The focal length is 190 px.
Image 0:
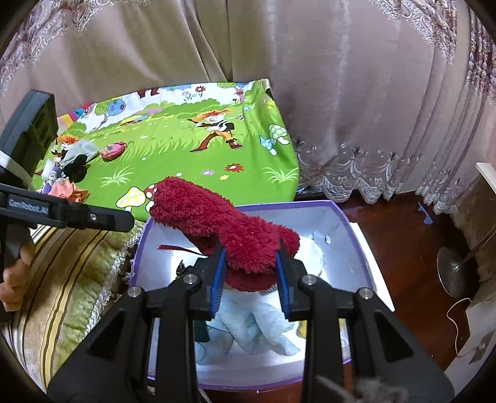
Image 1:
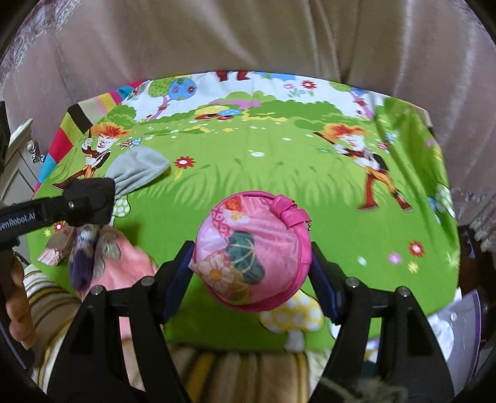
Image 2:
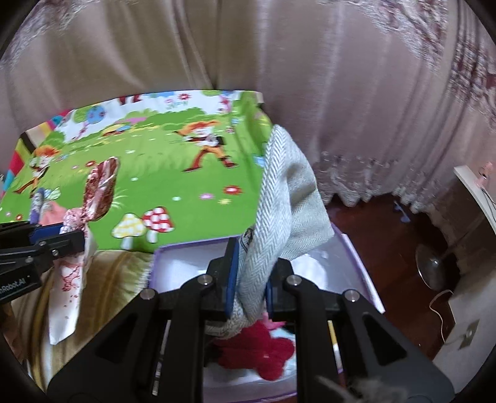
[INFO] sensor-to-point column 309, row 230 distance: 13.0 centimeters
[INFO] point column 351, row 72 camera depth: 53.5 centimeters
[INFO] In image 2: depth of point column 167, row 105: 62.0 centimeters
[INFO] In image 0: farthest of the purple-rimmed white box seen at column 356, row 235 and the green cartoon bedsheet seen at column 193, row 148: The green cartoon bedsheet
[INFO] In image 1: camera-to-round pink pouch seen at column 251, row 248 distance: 9.7 centimeters
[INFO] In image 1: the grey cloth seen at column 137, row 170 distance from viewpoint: 27.1 centimeters
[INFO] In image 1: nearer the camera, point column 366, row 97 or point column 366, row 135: Point column 366, row 135
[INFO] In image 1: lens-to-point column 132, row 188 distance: 26.5 centimeters
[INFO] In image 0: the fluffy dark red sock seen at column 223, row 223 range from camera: 11.6 centimeters
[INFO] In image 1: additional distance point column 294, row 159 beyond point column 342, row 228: 8.8 centimeters
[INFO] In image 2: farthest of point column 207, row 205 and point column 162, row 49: Point column 162, row 49
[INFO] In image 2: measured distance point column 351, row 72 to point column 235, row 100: 45.1 centimeters
